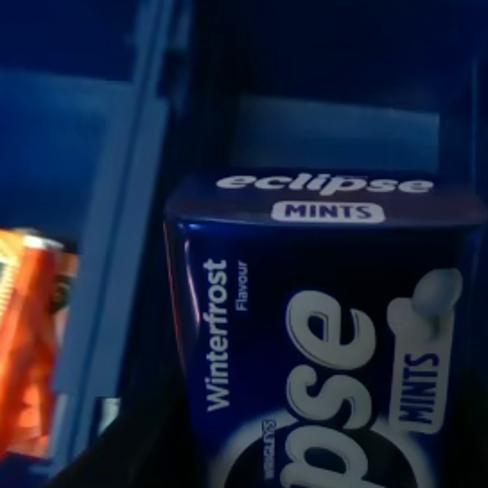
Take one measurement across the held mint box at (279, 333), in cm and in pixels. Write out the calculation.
Actual span ≈ 3.2 cm
Opposite edges: (178, 333), (456, 333)
Apparent span = 456 - 178 = 278 px
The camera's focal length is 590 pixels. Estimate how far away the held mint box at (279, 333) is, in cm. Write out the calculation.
Depth = focal length * actual span / apparent span = 590 * 3.2 / 278 = 6.8 cm
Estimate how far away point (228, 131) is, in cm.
21.8
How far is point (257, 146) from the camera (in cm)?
22.7
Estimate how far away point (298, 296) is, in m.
0.066
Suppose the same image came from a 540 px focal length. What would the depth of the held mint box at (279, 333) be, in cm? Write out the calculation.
Depth = focal length * actual span / apparent span = 540 * 3.2 / 278 = 6.2 cm
